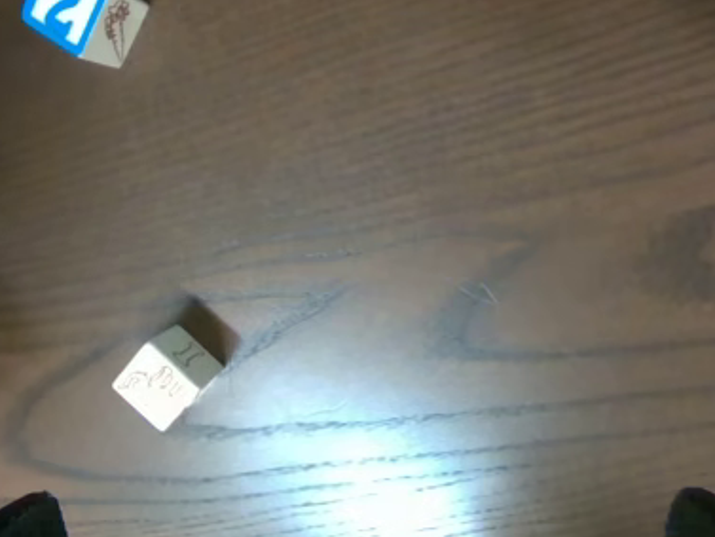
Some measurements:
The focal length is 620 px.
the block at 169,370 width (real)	39 mm
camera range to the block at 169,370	261 mm
